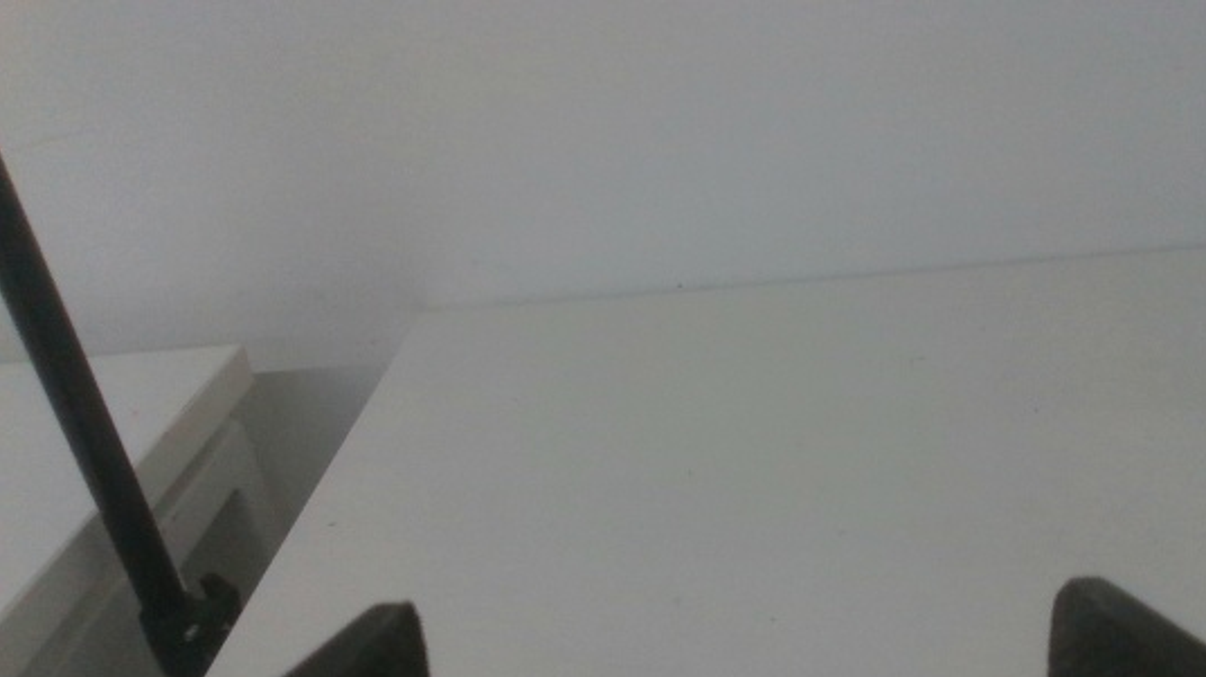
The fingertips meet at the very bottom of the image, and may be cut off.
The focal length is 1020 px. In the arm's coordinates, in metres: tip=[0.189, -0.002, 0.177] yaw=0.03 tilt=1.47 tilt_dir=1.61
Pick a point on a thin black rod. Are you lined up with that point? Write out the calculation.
Thin black rod: at (86, 428)
Spot straight below the gripper: below the image
Offset right in the image ≈ -0.275 m
Offset up in the image ≈ 0.287 m
Image right, in the arm's axes = (cos(yaw), sin(yaw)) = (cos(0.03), sin(0.03)) = (1.000, 0.030)
Image up, in the arm's axes = (-sin(yaw), cos(yaw)) = (-0.030, 1.000)
Move = offset right × image right + offset up × image up = -0.275 × (1.000, 0.030) + 0.287 × (-0.030, 1.000) = (-0.284, 0.279) m
New position = tip + move = (0.189, -0.002) + (-0.284, 0.279) = (-0.095, 0.277) m
Length of the move = √((-0.284)² + 0.279²) = 0.398 m
Lined up (within 0.02 m)? 0.398 ≥ 0.02, so no
